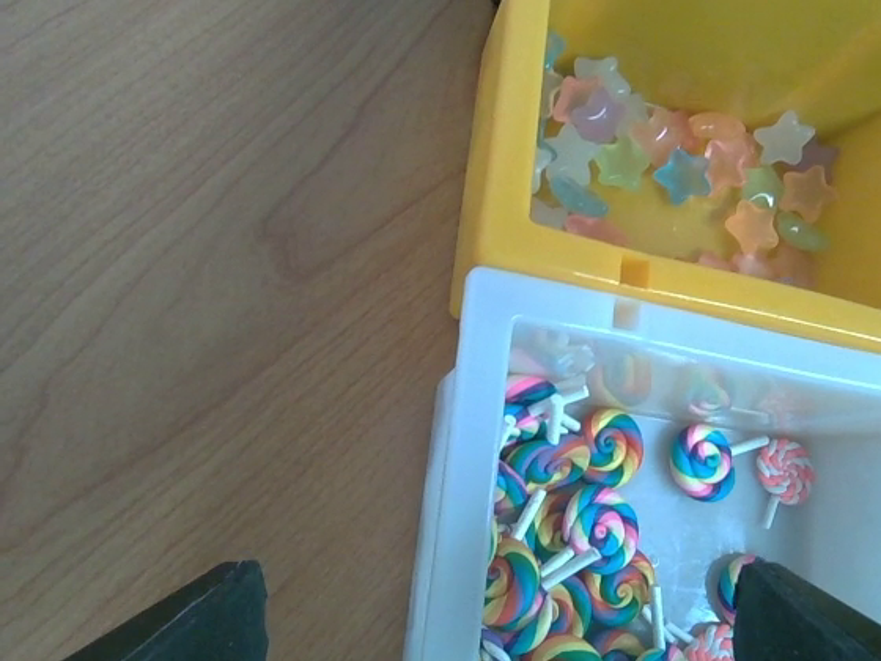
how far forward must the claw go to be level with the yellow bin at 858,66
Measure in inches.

roughly 6.4 in

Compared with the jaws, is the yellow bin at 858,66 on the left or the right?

right

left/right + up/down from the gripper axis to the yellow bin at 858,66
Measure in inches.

4.8 in to the right, then 3.2 in up

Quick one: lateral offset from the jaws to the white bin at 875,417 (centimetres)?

11.0 cm to the right

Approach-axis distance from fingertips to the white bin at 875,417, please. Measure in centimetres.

roughly 8.8 cm

